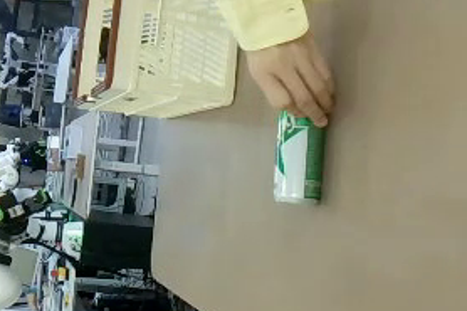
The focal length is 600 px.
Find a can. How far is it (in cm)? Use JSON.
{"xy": [301, 140], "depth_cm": 66.1}
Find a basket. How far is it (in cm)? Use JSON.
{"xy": [158, 47], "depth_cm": 88.7}
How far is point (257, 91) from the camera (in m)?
0.855
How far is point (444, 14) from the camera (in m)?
0.485
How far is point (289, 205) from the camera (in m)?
0.742
